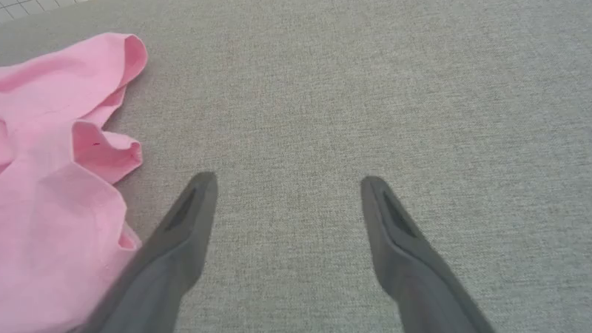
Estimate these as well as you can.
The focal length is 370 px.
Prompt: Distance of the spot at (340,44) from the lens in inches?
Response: The z-distance from the camera to the spot at (340,44) is 9.2 inches.

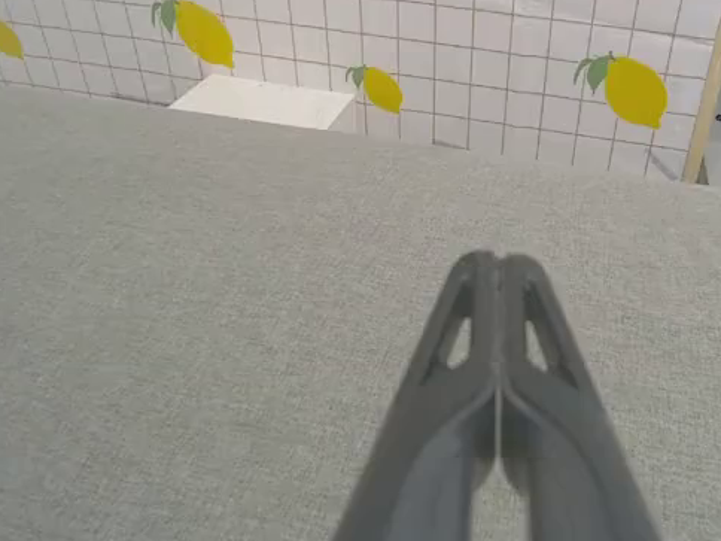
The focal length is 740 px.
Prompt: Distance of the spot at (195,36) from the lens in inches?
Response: The z-distance from the camera to the spot at (195,36) is 37.8 inches.

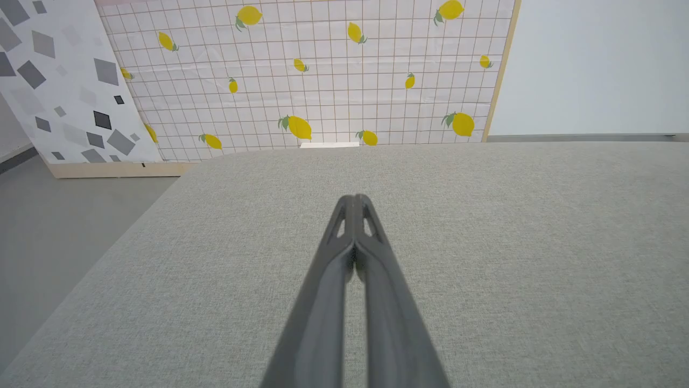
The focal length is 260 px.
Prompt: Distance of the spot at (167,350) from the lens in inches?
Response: The z-distance from the camera to the spot at (167,350) is 7.5 inches.

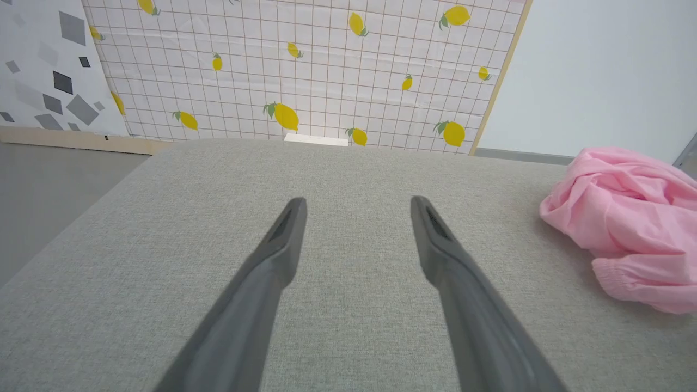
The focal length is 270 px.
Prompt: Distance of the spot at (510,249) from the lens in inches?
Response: The z-distance from the camera to the spot at (510,249) is 10.1 inches.

